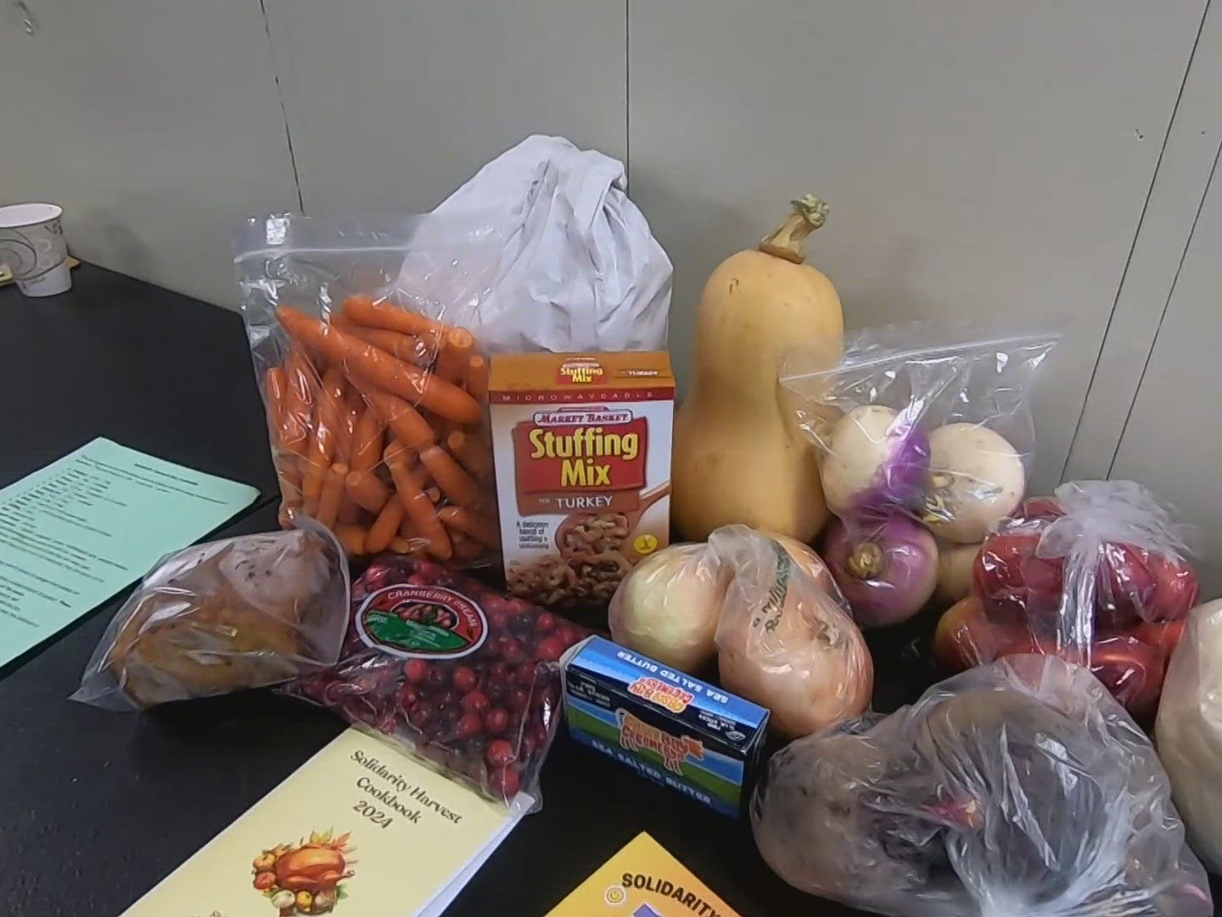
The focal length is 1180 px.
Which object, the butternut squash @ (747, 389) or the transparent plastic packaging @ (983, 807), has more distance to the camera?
the butternut squash
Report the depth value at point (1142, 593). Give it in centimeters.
75.1 cm
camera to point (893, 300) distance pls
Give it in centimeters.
95.1 cm
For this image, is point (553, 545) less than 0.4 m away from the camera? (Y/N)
N
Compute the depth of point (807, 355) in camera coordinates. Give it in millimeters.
860 mm
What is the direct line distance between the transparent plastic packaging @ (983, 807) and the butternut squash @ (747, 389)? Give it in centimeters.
36.0 cm
